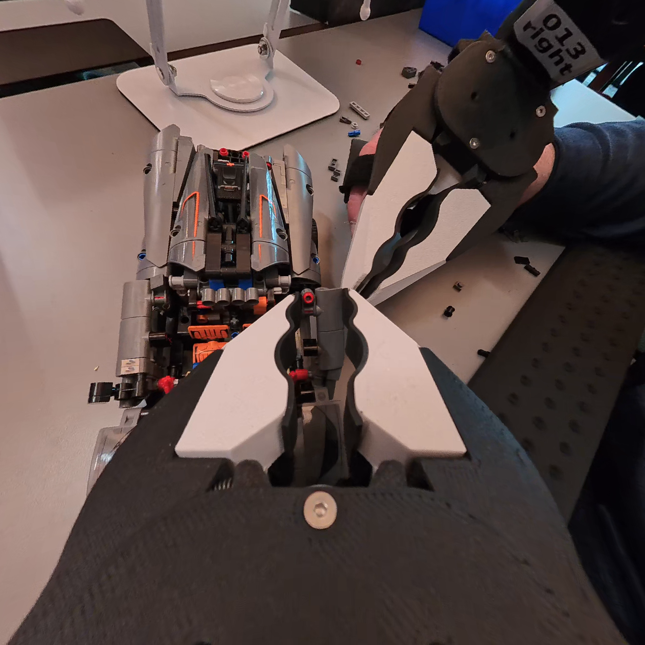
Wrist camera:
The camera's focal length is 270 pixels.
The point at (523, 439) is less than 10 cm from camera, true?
no
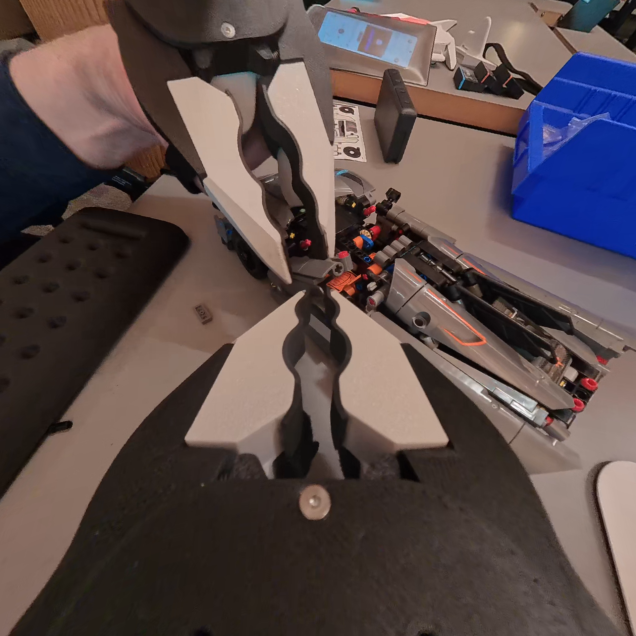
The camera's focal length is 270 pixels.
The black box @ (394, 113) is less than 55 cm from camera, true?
yes
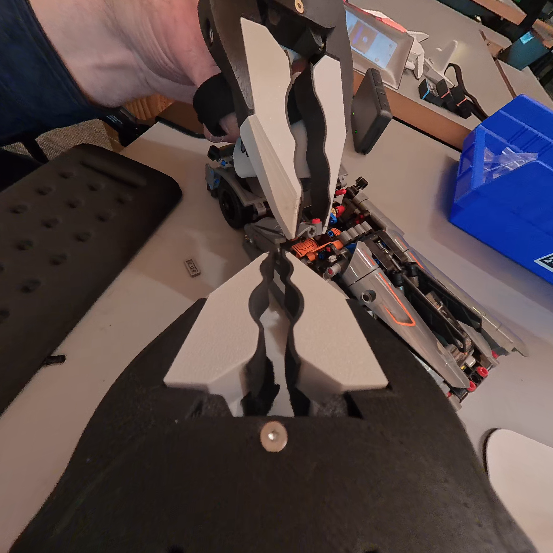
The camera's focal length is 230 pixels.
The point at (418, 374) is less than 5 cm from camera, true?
no
